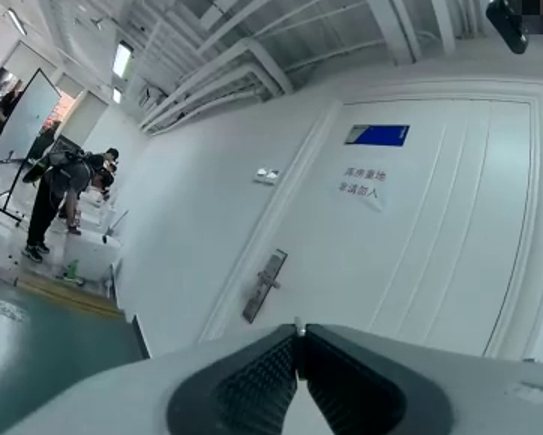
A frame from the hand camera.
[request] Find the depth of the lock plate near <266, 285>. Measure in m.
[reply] 0.94 m
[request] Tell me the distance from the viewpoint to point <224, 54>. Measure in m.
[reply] 1.51 m
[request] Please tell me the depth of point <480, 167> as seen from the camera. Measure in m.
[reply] 0.56 m
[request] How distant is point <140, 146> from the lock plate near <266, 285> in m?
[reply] 5.71 m
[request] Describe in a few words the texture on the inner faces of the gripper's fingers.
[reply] fine raised grid-like texture
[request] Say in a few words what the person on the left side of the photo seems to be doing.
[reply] bending over a work surface
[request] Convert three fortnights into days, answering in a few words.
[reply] 42 days
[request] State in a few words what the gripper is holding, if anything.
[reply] nothing; it looks empty
